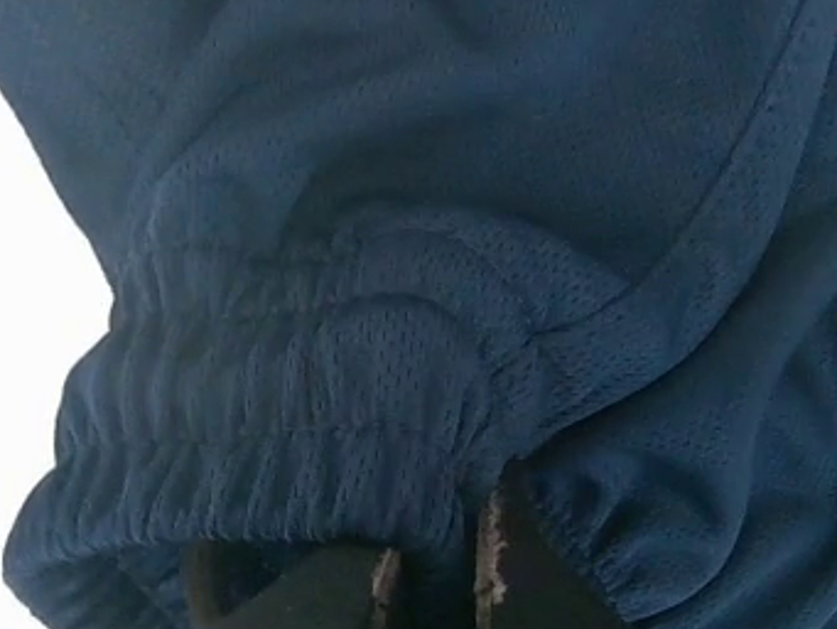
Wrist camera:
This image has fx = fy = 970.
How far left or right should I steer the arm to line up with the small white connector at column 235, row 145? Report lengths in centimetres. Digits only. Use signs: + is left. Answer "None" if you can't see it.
None
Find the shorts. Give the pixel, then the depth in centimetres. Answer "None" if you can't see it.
column 639, row 106, 15.0 centimetres
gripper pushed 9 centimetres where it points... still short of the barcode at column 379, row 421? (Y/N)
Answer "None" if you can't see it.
None
